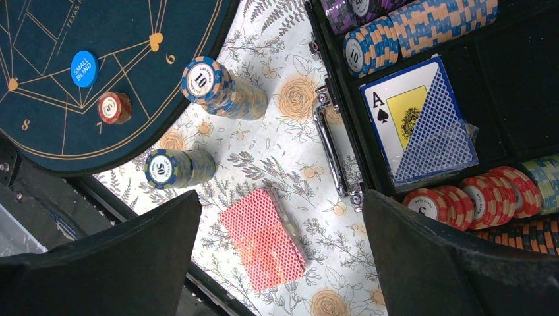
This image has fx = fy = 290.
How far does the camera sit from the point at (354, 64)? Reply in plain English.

Measured from the camera, the point at (354, 64) is 0.251 metres away.

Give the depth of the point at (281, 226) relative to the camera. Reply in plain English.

The distance between the lens and the point at (281, 226) is 0.284 metres.

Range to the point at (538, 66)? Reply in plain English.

The point at (538, 66) is at a depth of 0.215 metres.

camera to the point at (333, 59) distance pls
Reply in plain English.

The photo places the point at (333, 59) at a depth of 0.246 metres.

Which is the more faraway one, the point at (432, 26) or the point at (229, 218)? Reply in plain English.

Of the point at (432, 26) and the point at (229, 218), the one sitting further away is the point at (229, 218).

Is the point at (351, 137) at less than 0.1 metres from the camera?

No

